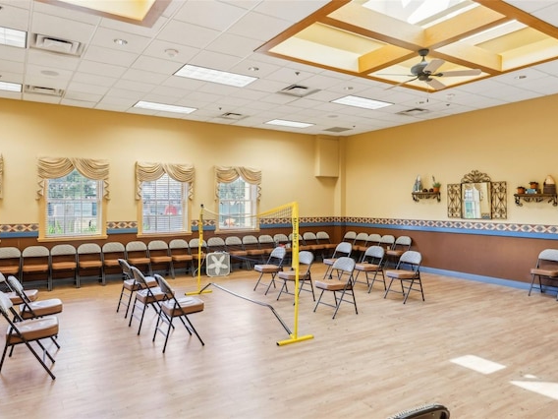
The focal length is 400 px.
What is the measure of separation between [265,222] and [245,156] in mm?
1865

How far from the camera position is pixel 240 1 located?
13.4 ft

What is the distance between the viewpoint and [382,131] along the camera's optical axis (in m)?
11.0

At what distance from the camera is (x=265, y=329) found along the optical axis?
5.34 meters

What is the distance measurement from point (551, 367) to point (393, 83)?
472cm

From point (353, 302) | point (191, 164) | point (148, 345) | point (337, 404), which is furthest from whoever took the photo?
point (191, 164)

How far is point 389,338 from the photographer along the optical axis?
16.3 feet

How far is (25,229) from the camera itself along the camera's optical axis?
7940 millimetres

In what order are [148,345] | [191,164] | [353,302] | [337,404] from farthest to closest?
[191,164]
[353,302]
[148,345]
[337,404]

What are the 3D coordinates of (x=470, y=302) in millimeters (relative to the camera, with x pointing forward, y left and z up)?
(6801, -3248, -1579)

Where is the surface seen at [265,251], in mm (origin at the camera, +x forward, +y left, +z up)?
(10209, 340, -1069)

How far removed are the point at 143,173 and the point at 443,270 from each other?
7.32 m

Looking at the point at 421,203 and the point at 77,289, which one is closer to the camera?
the point at 77,289

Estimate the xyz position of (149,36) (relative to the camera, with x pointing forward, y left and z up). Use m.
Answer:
(4.91, 1.59, 2.12)

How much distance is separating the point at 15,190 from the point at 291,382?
23.0 ft

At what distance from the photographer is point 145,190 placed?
926 cm

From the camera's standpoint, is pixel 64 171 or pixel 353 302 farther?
pixel 64 171

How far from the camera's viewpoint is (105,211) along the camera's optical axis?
8.71 meters

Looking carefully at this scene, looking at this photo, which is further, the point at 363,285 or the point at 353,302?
the point at 363,285

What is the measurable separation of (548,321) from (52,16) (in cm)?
747

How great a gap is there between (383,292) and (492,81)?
4121mm

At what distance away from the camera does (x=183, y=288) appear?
7.84 metres

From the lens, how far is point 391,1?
5211mm
